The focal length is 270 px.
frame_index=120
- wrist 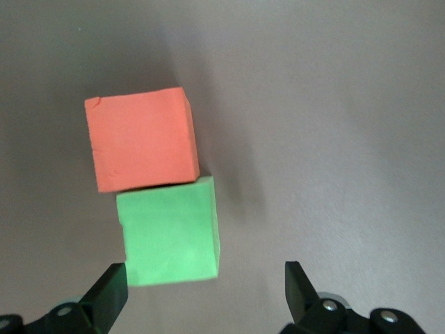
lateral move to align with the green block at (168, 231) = Left by 23 mm.
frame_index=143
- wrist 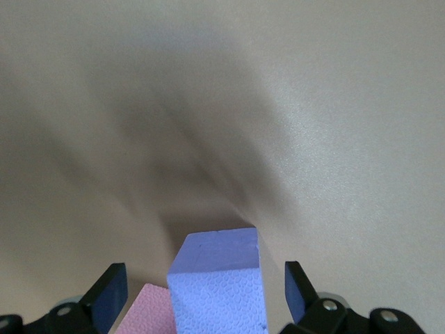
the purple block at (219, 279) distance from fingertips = 12 mm.
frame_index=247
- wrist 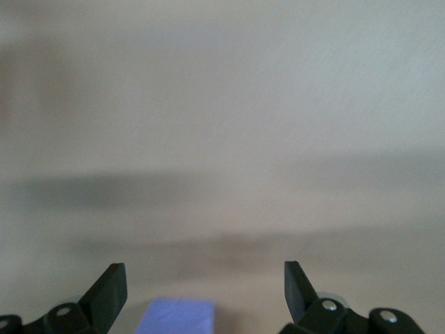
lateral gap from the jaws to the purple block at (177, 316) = Left by 31 mm.
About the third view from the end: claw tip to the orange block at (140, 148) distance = 82 mm.
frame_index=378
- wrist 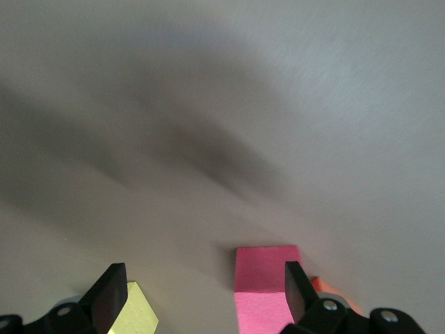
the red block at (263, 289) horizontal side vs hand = Right.
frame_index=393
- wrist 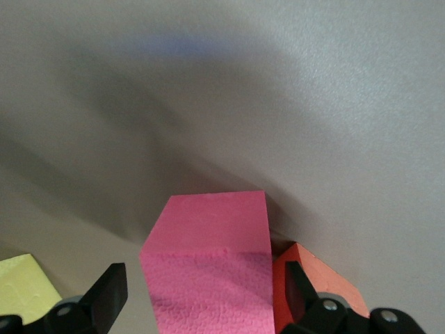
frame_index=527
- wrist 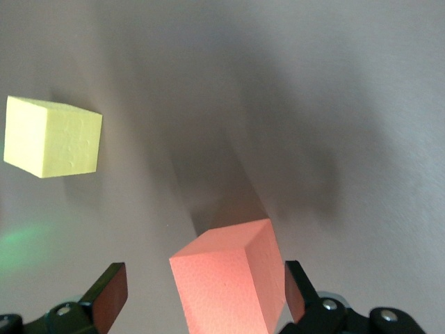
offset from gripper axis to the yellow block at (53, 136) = Left by 144 mm / up by 79 mm.
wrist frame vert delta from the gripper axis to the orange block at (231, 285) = Down by 15 mm.
